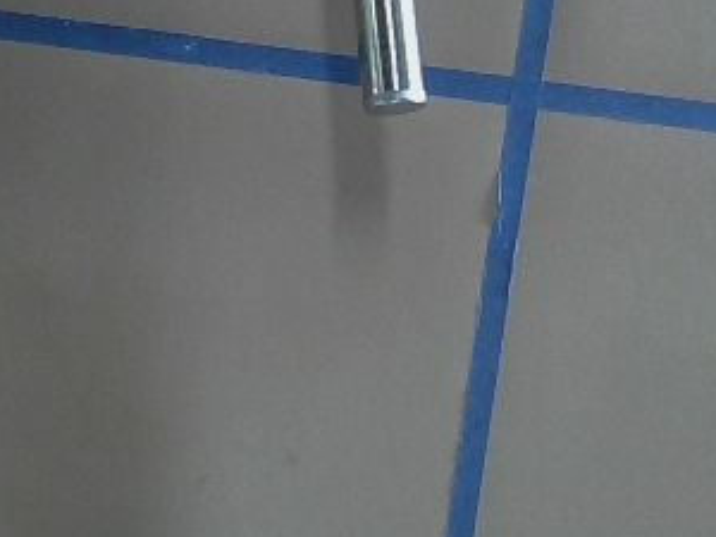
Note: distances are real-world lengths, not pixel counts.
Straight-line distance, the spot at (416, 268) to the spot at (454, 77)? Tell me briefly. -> Somewhere around 67 millimeters.
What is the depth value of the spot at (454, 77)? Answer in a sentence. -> The spot at (454, 77) sits about 386 millimeters away.
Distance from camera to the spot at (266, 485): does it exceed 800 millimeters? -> No.
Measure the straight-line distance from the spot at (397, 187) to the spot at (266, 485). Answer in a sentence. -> The distance is about 115 millimeters.
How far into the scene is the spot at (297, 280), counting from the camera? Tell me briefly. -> Around 385 millimeters.
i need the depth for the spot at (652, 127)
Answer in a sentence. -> I'd estimate 393 millimeters.
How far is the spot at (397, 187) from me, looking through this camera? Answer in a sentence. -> That's 386 millimeters.
